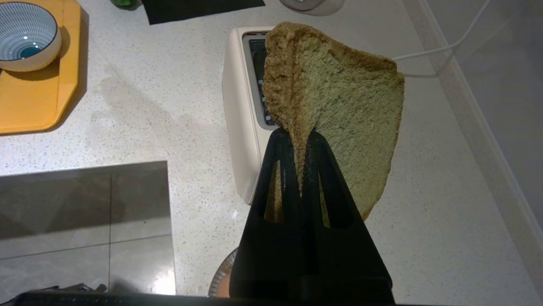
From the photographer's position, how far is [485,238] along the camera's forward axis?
1.694ft

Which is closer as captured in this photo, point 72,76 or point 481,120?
point 72,76

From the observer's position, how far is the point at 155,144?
0.49 m

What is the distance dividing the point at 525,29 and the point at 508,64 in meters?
0.06

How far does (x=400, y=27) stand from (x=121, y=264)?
125.8 centimetres

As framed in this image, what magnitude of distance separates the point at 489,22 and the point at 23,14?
83.2cm

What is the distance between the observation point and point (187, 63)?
1.847 ft

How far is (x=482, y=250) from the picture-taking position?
19.87 inches

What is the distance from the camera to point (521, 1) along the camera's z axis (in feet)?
1.66

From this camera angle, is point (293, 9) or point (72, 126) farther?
point (293, 9)

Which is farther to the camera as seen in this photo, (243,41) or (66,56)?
(66,56)

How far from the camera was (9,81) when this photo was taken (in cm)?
47.7

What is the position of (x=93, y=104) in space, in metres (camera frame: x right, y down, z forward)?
(-0.302, -0.082, 0.493)

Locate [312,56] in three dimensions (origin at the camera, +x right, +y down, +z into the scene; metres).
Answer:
(0.016, -0.039, 0.118)

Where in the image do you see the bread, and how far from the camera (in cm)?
(339, 106), 13.1 cm

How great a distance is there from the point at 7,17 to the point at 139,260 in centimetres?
96.7

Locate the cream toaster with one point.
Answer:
(242, 114)

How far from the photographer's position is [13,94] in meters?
0.47

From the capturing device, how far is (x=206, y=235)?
436 mm
